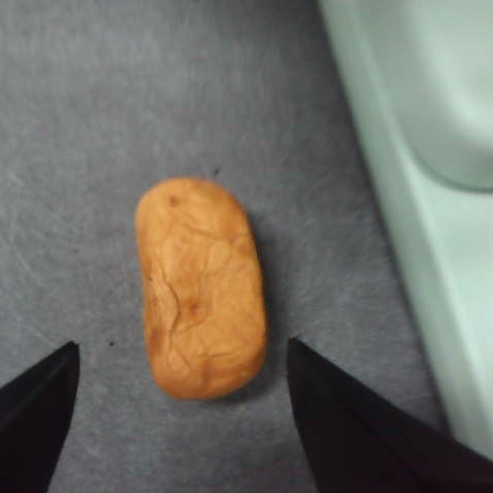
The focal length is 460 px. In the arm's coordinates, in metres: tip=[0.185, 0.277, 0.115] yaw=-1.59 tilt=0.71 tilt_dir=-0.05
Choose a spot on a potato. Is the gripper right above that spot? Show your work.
Potato: pixel (201, 291)
Where the gripper would land: (180, 370)
Offset right in the image ≈ 0.007 m
Offset up in the image ≈ 0.028 m
Image right, in the arm's axes = (cos(yaw), sin(yaw)) = (cos(-1.59), sin(-1.59)) = (-0.019, -1.000)
Image up, in the arm's axes = (-sin(yaw), cos(yaw)) = (1.000, -0.019)
Move = offset right × image right + offset up × image up = 0.007 × (-0.019, -1.000) + 0.028 × (1.000, -0.019) = (0.028, -0.008) m
Target = tip + move = (0.185, 0.277) + (0.028, -0.008) = (0.213, 0.269) m
Distance to move = √(0.028² + (-0.008)²) = 0.029 m
Lined up (within 0.02 m)? 0.029 ≥ 0.02, so no
